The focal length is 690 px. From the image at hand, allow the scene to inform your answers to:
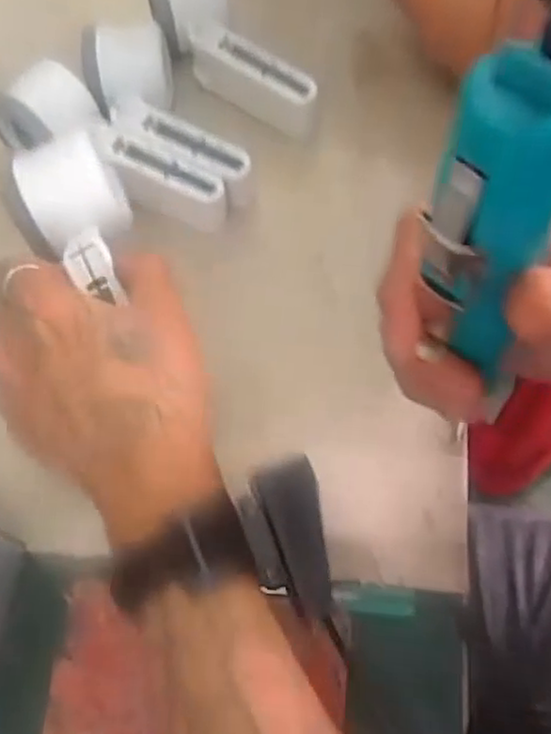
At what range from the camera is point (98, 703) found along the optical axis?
1.057 feet

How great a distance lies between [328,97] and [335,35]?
0.054 meters

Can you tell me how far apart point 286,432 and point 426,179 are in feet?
0.730

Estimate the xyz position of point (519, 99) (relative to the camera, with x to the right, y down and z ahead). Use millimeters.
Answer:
(59, -63, 175)

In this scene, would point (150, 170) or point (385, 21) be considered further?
point (385, 21)

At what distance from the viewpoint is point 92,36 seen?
0.499 metres

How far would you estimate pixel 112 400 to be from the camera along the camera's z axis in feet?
0.943

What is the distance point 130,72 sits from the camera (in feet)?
1.614

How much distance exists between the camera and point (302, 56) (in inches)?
21.73

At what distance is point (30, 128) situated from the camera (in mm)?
465

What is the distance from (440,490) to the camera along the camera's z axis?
404 millimetres

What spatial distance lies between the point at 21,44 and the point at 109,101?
145 mm

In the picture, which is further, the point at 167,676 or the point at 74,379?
the point at 74,379

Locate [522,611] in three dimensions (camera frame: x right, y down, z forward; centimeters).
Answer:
(18.9, 18.8, 51.0)

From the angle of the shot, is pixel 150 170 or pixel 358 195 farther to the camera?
pixel 358 195

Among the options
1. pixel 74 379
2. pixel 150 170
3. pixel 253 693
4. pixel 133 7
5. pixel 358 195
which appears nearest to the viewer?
pixel 253 693

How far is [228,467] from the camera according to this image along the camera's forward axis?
1.324 ft

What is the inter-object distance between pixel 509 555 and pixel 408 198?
0.287 metres

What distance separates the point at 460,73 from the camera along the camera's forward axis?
0.538 metres

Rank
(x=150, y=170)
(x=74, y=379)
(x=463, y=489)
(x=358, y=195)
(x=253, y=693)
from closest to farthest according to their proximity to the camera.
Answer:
1. (x=253, y=693)
2. (x=74, y=379)
3. (x=463, y=489)
4. (x=150, y=170)
5. (x=358, y=195)

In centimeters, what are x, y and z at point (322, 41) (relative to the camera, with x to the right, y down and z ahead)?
(3.6, -24.2, 55.6)

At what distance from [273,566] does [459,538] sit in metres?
0.145

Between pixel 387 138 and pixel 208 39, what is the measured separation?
0.469ft
